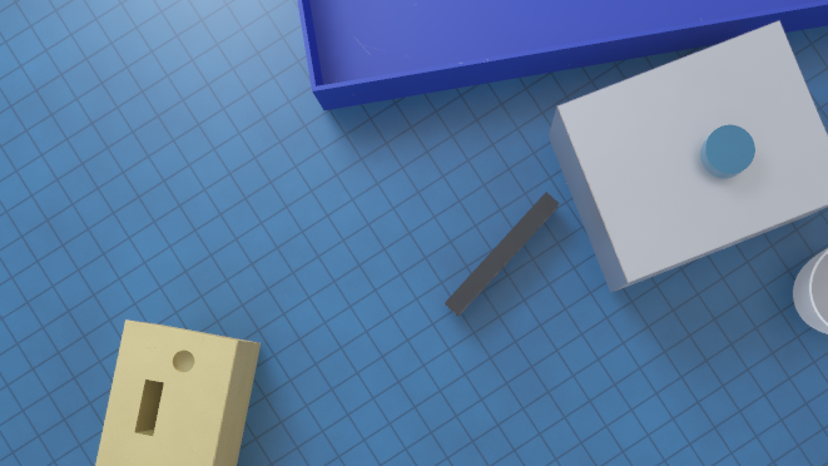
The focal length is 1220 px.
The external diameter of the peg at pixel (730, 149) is 0.022 m.
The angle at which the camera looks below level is 83 deg.
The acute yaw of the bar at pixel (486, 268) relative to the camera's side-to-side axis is 47 deg.
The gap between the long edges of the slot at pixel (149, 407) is 0.009 m.
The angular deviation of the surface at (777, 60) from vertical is 90 deg.
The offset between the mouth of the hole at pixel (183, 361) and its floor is 0.006 m.
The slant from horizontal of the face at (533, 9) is 0 deg.
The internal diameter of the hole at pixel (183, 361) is 0.010 m.
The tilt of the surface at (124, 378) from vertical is 90 deg.
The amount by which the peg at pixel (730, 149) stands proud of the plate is 0.013 m.
